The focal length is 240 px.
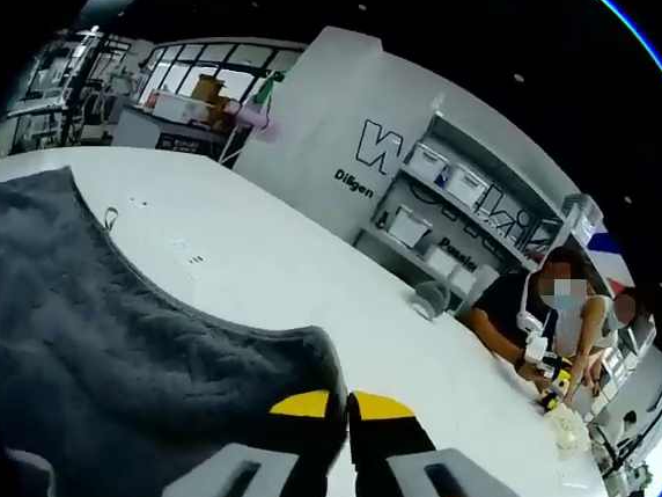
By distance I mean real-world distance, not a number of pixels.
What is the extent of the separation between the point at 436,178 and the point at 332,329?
211.0 cm

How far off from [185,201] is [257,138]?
265.6 cm

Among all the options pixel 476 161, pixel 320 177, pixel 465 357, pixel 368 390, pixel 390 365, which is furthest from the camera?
pixel 320 177

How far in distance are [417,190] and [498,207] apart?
3.723ft

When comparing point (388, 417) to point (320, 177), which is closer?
point (388, 417)

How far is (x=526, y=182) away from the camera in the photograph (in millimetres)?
1748

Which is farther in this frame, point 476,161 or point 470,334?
point 476,161

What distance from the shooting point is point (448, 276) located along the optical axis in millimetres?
2114

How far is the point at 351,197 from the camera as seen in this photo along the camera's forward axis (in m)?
2.800

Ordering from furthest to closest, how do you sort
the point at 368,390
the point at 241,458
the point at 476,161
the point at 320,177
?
the point at 320,177 → the point at 476,161 → the point at 368,390 → the point at 241,458

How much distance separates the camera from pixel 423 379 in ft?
1.167

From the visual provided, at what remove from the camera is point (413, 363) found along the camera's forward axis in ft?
1.274

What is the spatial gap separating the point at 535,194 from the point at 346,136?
7.216 ft

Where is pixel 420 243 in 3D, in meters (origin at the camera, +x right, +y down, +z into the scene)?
(0.982, -0.063, 2.552)

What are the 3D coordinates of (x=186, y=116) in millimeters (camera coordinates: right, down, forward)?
(-1345, -1269, 1743)

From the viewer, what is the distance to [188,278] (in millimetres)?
289

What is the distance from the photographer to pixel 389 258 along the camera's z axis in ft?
7.612

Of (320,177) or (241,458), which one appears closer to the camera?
(241,458)

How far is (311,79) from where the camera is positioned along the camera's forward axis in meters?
2.540

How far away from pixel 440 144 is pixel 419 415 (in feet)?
8.936

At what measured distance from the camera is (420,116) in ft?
8.094

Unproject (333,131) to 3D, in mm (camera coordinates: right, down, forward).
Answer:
(21, -1410, 2688)

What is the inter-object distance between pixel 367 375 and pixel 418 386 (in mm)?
106
